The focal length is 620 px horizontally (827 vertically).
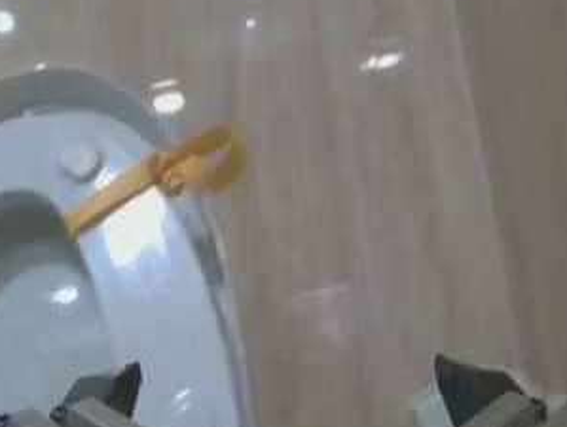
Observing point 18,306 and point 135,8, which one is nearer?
point 18,306

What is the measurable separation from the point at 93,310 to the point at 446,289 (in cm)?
40.4

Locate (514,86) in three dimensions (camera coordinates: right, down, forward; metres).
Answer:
(0.224, -0.093, 0.604)

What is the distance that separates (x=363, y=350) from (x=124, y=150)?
33.8cm

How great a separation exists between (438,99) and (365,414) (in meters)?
0.293

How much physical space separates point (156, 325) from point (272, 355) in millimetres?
306

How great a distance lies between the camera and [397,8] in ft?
2.536

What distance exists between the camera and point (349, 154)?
29.35 inches

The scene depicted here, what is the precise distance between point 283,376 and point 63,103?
32.7cm

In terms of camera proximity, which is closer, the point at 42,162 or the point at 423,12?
the point at 42,162

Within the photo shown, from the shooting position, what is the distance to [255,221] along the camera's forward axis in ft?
2.419

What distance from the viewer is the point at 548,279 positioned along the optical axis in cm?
56.7

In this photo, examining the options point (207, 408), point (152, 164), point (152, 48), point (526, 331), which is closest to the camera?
point (207, 408)

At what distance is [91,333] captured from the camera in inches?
18.45

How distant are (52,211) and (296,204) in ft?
1.056

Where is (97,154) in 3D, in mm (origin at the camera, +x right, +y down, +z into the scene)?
(-148, -35, 484)

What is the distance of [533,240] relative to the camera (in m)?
0.594

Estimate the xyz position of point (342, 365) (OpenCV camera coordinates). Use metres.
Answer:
(0.065, 0.127, 0.698)

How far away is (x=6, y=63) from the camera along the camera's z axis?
78.8 centimetres

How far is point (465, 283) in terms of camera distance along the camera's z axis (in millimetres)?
703

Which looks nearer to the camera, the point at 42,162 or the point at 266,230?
the point at 42,162

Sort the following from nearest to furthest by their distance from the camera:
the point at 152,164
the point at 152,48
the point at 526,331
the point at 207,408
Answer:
the point at 207,408 → the point at 152,164 → the point at 526,331 → the point at 152,48

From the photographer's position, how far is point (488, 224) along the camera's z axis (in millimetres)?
709
